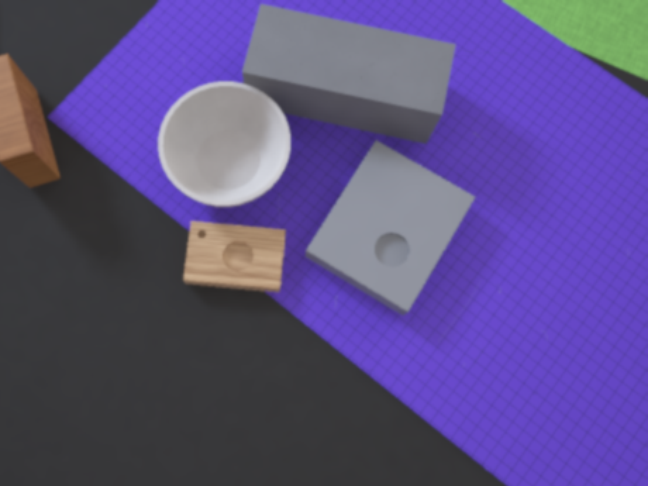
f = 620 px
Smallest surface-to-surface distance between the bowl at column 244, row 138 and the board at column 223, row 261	1.2 cm
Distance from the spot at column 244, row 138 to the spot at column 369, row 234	11.1 cm
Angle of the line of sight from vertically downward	15 deg
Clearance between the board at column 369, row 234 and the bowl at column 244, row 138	4.0 cm
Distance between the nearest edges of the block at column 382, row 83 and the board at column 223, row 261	8.6 cm
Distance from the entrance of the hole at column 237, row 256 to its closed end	0.4 cm
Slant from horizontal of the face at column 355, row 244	0 deg
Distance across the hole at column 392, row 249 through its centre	2.3 cm
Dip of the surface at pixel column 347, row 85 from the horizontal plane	1 deg
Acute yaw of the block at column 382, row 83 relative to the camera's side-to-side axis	12 deg
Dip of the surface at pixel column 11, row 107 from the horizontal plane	1 deg
